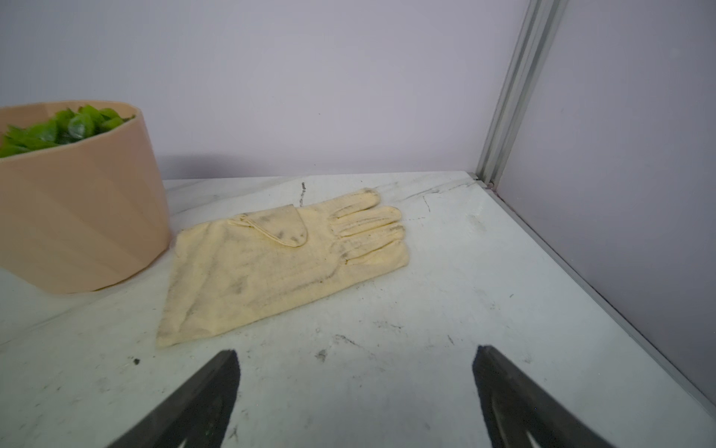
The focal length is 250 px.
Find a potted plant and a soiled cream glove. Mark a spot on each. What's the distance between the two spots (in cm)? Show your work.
Potted plant: pixel (77, 202), depth ≈ 17.3 cm
Soiled cream glove: pixel (278, 267), depth ≈ 24.4 cm
Offset in the image plane ≈ 13.0 cm
Depth offset = 24.4 - 17.3 = 7.1 cm
Distance = √(offset in the image plane² + depth offset²) = √(13.0² + 7.1²) = 14.8 cm
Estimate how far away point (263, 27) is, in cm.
31.6
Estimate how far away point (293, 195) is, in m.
0.352
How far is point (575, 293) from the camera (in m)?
0.246
